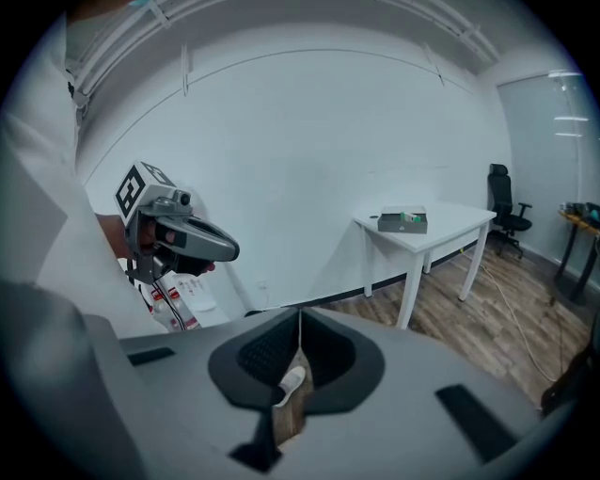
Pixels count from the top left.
<question>what's the real distance the point at 323,300 to the point at 269,138
(1) 70 cm
(2) 37 cm
(3) 134 cm</question>
<answer>3</answer>
<question>For this photo, is the point at 241,266 or the point at 240,186 closer to the camera?
(1) the point at 240,186
(2) the point at 241,266</question>
<answer>1</answer>
<question>For this image, is the point at 269,138 less than 32 cm away from the camera?
(1) Yes
(2) No</question>
<answer>2</answer>
<question>Answer this for the image: the point at 323,300 closer to the camera than the point at 367,314?
(1) Yes
(2) No</question>
<answer>2</answer>
<question>How far is the point at 367,314 located from the point at 241,266?
(1) 398 cm
(2) 207 cm
(3) 107 cm</question>
<answer>3</answer>
<question>What's the range from the camera to the point at 259,294?
(1) 115 cm
(2) 218 cm</question>
<answer>1</answer>
